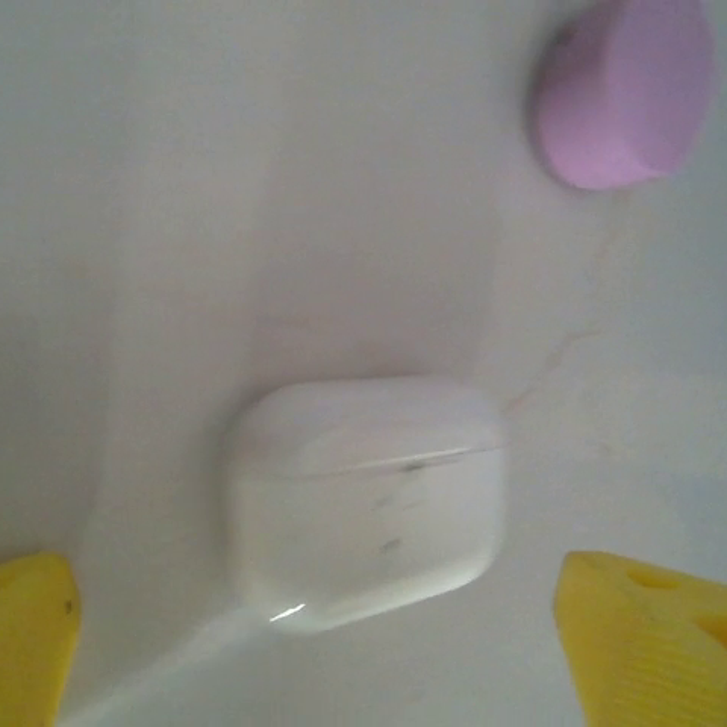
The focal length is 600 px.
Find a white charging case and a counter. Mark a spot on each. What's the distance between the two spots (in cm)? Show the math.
White charging case: pixel (368, 500), depth ~ 11.2 cm
Counter: pixel (47, 226), depth ~ 9.6 cm
Offset across the image ~ 7.2 cm
Depth offset = 11.2 - 9.6 = 1.6 cm
Distance = sqrt(offset across the image**2 + depth offset**2) = sqrt(7.2**2 + 1.6**2) = 7.4 cm
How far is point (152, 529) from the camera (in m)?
0.105
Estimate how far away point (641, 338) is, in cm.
18.3
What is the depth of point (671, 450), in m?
0.192
